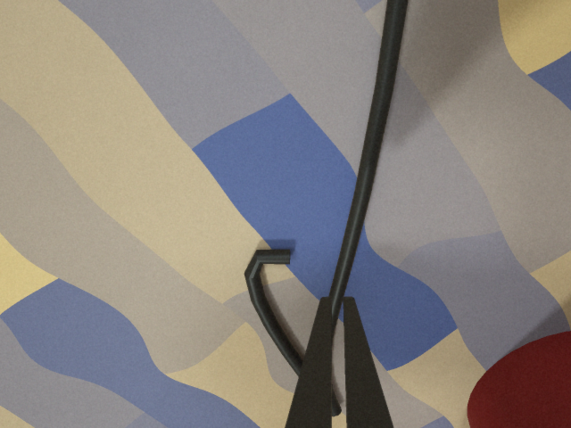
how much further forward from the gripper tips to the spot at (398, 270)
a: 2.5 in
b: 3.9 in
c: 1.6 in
c

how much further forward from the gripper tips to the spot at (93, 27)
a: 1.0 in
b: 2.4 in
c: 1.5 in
c

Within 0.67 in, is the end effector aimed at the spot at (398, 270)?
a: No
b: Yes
a

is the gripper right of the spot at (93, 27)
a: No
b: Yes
b

